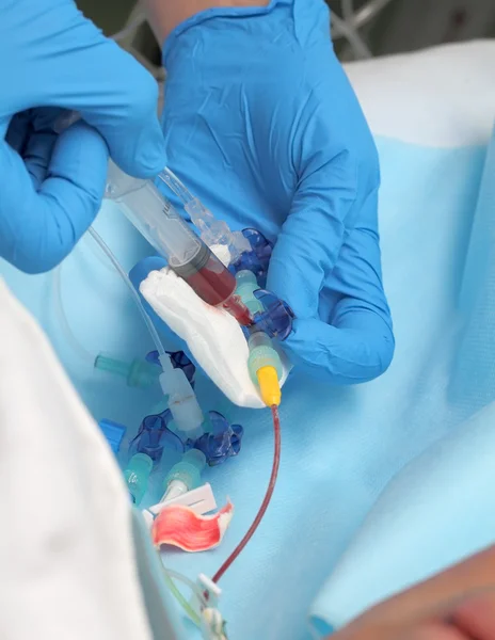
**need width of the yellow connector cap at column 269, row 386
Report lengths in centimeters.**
0.7 cm

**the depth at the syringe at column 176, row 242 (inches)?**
14.8 in

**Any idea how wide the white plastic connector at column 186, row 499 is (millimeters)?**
9 mm

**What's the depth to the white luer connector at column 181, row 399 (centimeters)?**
38.9 cm

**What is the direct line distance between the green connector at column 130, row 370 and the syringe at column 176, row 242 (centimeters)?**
6.9 cm

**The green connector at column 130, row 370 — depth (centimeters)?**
41.8 cm

